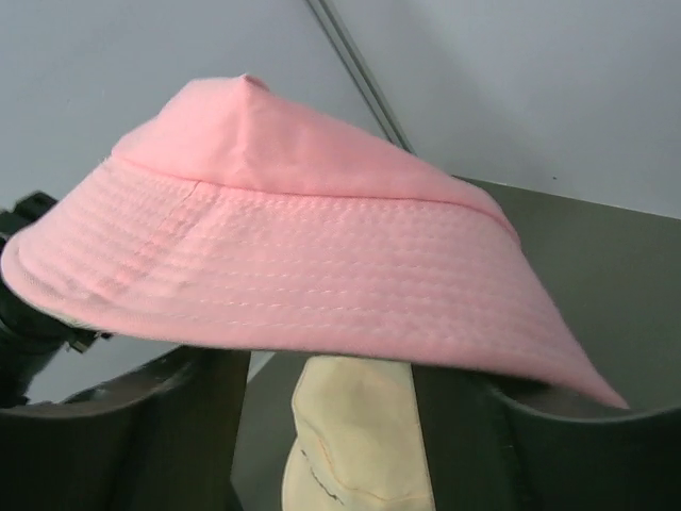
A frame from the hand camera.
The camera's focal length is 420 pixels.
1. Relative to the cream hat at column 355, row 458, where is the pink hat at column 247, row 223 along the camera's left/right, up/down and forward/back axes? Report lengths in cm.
Left 3.2 centimetres / up 14.2 centimetres / back 18.0 centimetres
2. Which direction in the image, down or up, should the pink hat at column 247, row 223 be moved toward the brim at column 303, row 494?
Down
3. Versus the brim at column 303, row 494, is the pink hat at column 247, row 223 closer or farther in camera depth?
Closer
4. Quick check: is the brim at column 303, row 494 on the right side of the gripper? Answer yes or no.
No
